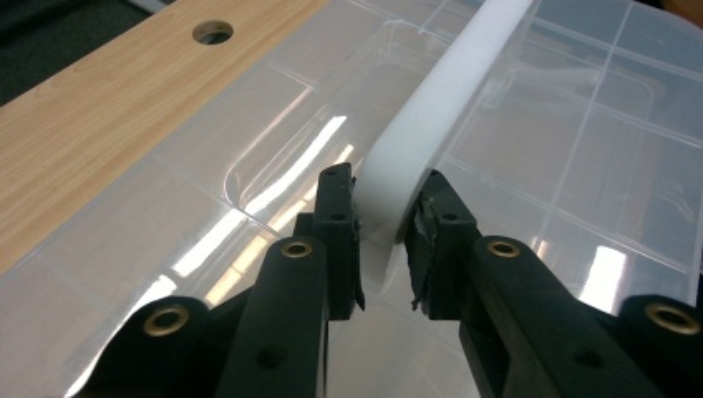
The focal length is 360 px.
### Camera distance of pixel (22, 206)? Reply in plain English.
310 mm, roughly.

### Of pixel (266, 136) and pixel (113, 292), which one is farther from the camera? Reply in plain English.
The more distant is pixel (266, 136).

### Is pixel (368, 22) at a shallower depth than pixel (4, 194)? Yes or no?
No

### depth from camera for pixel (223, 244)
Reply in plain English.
Estimated at 301 mm.

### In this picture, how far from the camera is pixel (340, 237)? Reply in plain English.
Pixel (340, 237) sits about 86 mm away.

